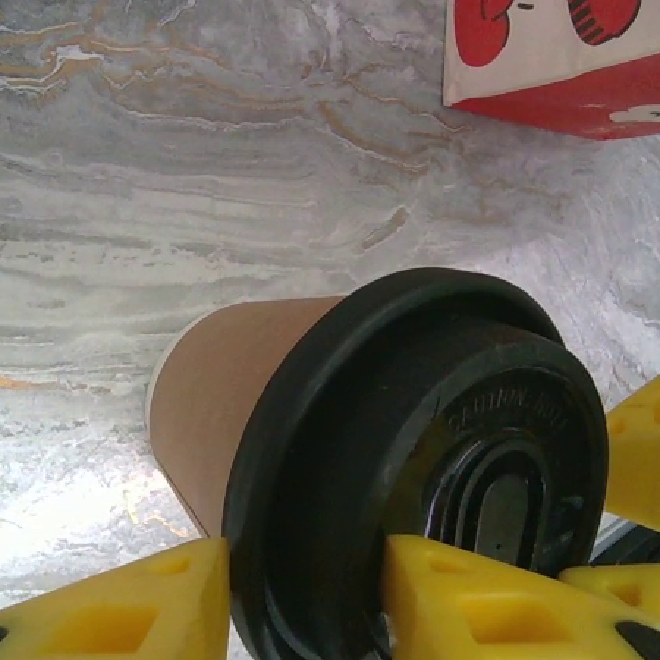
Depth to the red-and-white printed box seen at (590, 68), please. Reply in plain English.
The estimated depth of the red-and-white printed box from the camera is 17.0cm.
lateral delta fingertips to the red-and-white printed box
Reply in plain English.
The arm's lateral step to align the jaws with the red-and-white printed box is 8.5cm to the right.
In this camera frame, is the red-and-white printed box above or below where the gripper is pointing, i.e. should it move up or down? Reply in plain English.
To line up on the red-and-white printed box, the camera view shows the gripper should go up.
